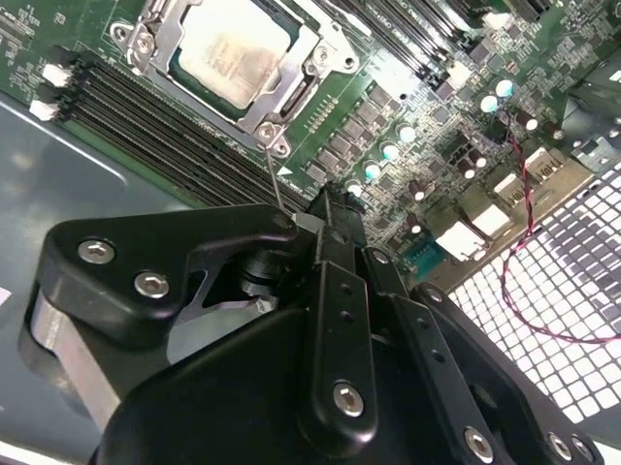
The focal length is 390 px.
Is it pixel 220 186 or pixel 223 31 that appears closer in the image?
pixel 223 31

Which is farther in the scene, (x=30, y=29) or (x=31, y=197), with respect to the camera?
(x=31, y=197)

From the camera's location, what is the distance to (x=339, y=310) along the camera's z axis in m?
0.083

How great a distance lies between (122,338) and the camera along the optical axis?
0.219 ft

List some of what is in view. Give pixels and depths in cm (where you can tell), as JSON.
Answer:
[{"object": "cpu cover", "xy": [160, 44], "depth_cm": 17.6}, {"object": "thin wire locking lever", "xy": [275, 179]}]

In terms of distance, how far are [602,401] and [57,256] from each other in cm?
16.4

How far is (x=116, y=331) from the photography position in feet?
0.217

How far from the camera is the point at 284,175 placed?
21.8 cm

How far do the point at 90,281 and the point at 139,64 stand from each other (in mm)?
157

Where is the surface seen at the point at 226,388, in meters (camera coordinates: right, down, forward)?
(-0.013, 0.026, 0.062)

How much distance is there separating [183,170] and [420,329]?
0.168 m

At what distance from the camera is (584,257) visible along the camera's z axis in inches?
6.30

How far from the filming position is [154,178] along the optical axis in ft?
0.719

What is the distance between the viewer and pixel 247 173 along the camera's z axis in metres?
0.215

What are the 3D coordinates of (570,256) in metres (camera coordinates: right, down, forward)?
(0.113, 0.011, 0.165)

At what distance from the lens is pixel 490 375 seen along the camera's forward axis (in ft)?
0.308

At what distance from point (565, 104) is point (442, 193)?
0.074 metres

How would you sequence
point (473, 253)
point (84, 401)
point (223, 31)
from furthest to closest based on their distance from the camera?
point (473, 253), point (223, 31), point (84, 401)
